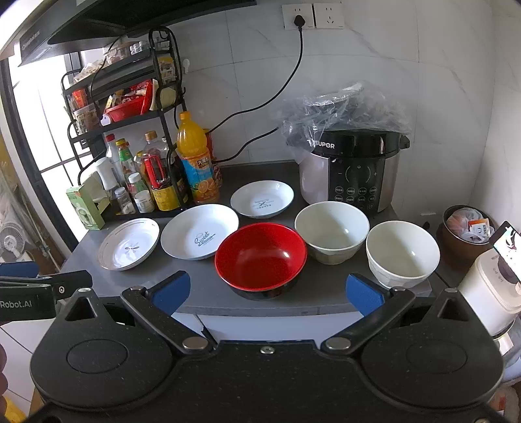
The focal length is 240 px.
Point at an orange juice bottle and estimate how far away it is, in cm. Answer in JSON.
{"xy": [192, 147], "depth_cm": 60.2}
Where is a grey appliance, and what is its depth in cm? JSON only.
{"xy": [351, 166], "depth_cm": 47.2}
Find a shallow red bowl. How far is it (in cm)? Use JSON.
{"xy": [261, 257], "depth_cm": 49.9}
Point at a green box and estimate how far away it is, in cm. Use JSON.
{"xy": [85, 207], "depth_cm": 64.0}
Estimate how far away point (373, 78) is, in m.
0.608
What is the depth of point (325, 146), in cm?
47.3
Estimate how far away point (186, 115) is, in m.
0.570
